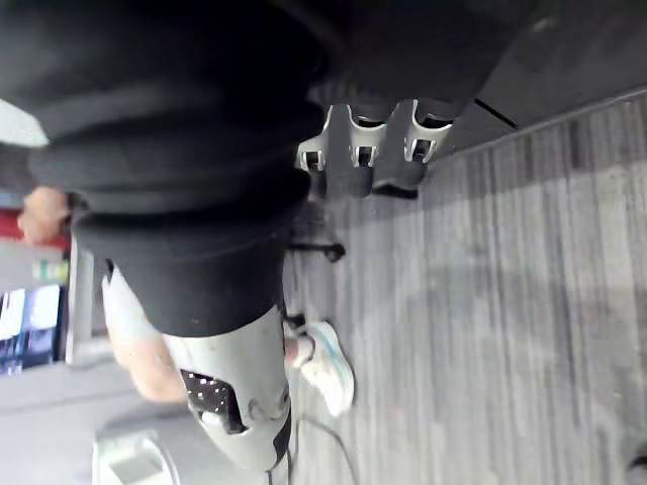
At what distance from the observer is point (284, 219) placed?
0.060 metres

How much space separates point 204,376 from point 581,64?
1.058 feet

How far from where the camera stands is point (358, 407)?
91.7 centimetres

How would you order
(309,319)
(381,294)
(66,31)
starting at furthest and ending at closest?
1. (309,319)
2. (381,294)
3. (66,31)

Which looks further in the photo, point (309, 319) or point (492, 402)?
point (309, 319)

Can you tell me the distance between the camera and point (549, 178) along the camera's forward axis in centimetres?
60.8

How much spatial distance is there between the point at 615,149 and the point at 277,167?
73.9 centimetres

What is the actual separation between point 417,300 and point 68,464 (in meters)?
1.527

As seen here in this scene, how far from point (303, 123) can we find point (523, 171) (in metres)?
0.750

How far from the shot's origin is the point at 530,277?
61.5cm

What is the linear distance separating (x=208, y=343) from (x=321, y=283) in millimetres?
1033

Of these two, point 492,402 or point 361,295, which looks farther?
point 361,295

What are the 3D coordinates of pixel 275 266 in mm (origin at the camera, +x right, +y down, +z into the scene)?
(-9, 3, 71)

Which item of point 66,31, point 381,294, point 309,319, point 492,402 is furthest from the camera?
point 309,319

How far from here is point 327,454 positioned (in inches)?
38.96

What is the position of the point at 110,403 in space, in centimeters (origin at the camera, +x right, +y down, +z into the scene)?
(-90.0, 66.1, 133.4)

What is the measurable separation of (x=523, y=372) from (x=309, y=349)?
1.980 feet

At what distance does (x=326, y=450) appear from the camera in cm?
99.5

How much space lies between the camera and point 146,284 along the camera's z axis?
61mm

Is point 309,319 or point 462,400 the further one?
point 309,319

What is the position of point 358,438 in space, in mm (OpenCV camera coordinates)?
(128, 549, 905)

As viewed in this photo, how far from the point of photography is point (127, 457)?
4.161 ft

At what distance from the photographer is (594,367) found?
1.721 ft
